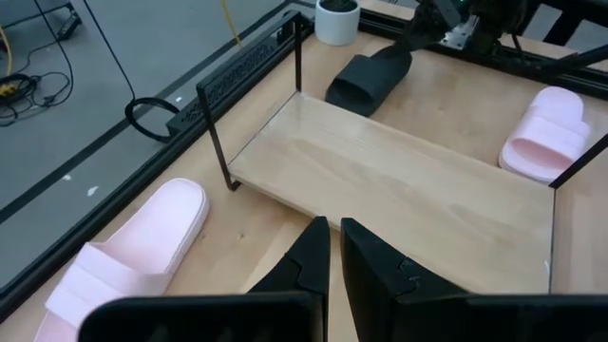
To point the jaws dead-on at the pink slide located at 104,280, how much should they move horizontally and vertically in the tool frame?
left: 8.4 inches, then down: 5.9 inches

